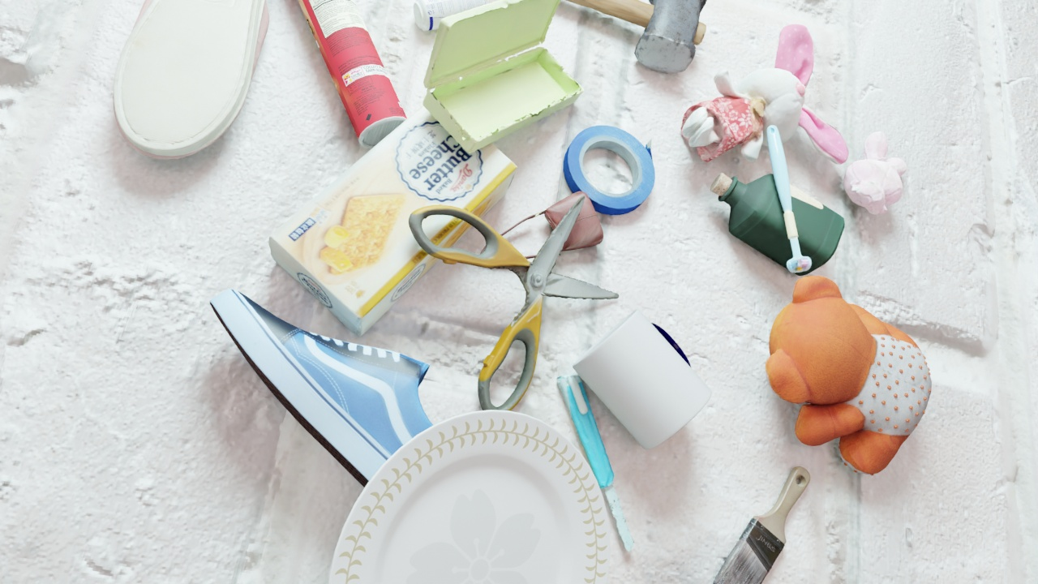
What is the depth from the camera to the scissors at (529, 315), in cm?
66.1
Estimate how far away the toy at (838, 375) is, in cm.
71.1
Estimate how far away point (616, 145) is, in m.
0.744
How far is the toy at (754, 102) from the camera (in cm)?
78.1
